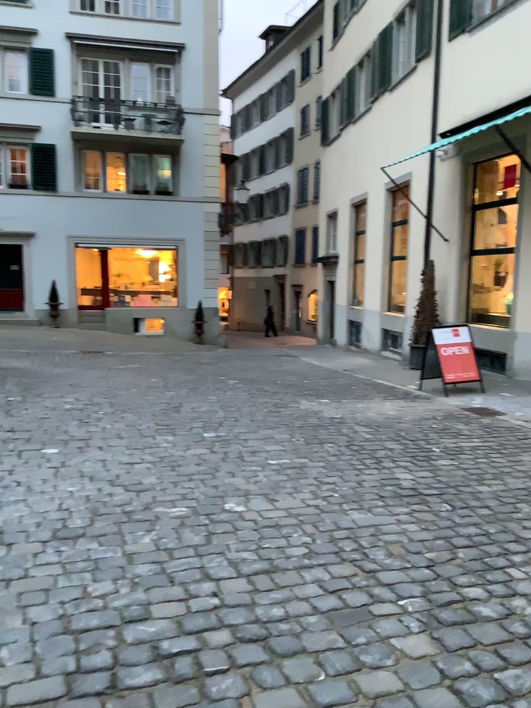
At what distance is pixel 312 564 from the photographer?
2.79 meters

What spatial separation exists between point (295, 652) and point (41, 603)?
1026mm

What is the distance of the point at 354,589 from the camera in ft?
8.41

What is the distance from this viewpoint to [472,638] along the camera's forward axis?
2236mm

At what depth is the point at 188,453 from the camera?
457cm

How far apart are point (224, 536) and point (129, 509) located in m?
0.65

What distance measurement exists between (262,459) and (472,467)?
1.60 m

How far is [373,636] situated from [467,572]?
2.54ft

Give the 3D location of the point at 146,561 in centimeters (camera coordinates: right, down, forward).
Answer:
(-55, 100, 274)

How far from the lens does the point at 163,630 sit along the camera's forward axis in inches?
85.9

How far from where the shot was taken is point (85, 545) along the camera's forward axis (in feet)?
9.45

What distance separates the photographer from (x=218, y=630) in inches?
86.6

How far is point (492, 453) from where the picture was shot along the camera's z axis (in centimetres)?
486

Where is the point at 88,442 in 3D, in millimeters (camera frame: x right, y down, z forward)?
(-1408, 771, 4707)

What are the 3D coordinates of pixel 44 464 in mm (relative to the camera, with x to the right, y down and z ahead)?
(-1531, 824, 4090)

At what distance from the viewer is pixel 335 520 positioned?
3.37 metres
